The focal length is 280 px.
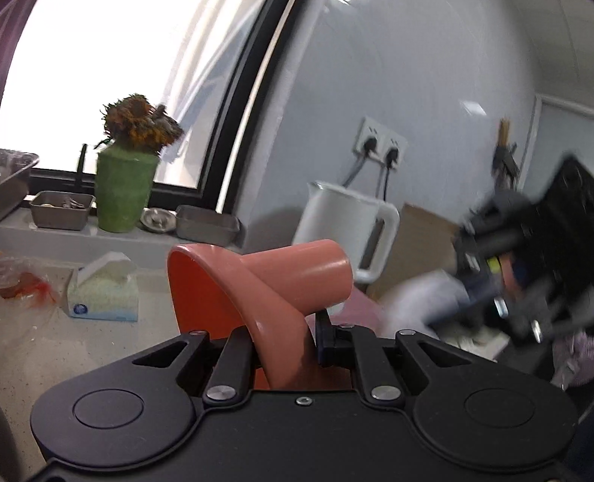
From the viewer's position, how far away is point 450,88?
2.140 feet

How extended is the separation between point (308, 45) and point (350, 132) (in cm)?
21.2

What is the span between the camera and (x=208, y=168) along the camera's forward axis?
62.7 cm

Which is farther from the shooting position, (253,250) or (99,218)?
(253,250)

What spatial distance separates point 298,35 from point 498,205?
1.772 feet

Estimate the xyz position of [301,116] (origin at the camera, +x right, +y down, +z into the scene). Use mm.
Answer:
(7, -244, 509)

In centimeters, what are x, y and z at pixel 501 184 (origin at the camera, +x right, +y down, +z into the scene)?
(92.3, -25.7, 99.4)

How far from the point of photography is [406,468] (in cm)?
3.5

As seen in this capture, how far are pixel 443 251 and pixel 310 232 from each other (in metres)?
0.321

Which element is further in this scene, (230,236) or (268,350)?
(230,236)

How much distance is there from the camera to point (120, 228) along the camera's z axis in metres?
0.439

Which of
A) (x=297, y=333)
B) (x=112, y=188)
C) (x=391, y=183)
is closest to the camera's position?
(x=297, y=333)

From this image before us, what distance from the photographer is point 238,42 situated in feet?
1.794

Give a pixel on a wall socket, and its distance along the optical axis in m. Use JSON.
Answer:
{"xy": [380, 145], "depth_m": 0.609}

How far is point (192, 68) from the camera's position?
533 millimetres

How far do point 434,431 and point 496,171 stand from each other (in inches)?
49.37

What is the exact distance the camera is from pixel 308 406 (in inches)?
2.17

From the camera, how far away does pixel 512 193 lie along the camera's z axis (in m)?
0.161

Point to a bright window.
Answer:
(120, 83)
